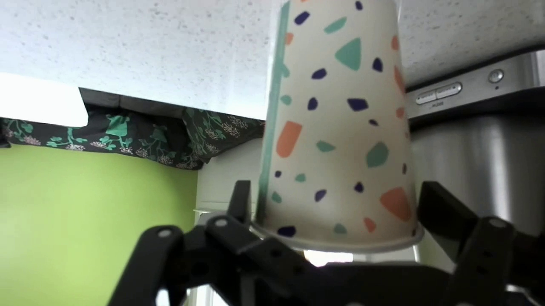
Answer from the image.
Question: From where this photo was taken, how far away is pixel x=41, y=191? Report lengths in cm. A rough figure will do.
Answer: 172 centimetres

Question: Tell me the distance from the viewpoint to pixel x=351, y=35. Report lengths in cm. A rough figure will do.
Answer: 13 centimetres

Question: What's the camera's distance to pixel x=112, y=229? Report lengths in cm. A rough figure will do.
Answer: 185 centimetres

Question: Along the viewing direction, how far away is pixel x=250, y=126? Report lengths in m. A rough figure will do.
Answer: 1.10 metres

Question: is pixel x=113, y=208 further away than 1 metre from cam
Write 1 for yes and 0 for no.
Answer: 1

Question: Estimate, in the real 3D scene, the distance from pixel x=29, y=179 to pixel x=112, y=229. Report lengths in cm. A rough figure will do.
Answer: 51 centimetres

